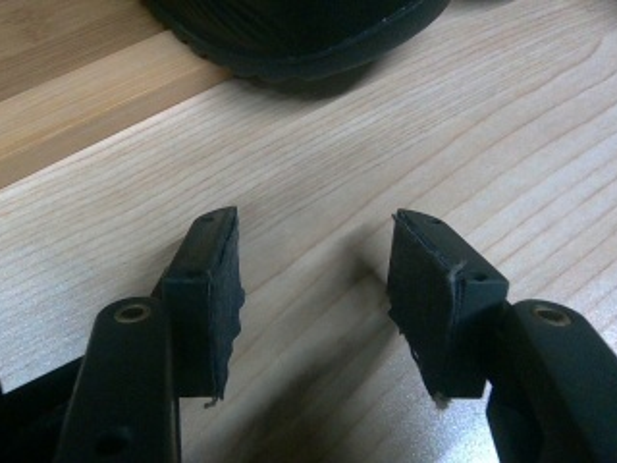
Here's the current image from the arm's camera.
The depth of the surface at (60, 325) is 100 millimetres.
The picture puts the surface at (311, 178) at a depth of 124 millimetres.
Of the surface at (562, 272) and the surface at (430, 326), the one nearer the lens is the surface at (430, 326).
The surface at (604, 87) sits 148 millimetres from the camera.
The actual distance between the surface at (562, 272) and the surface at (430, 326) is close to 61 millimetres.
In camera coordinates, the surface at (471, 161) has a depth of 131 millimetres.
